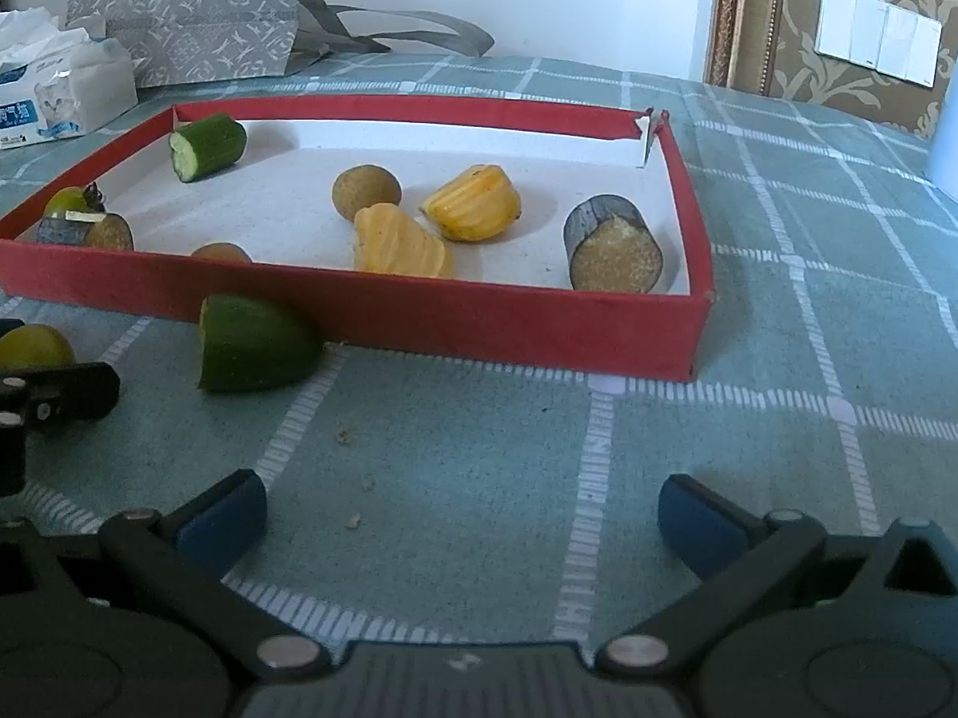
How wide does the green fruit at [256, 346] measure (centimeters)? 2.8 cm
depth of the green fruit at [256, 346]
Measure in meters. 0.177 m
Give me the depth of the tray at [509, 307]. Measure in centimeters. 18.3 cm
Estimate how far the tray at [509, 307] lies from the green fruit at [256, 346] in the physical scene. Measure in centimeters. 7.9 cm
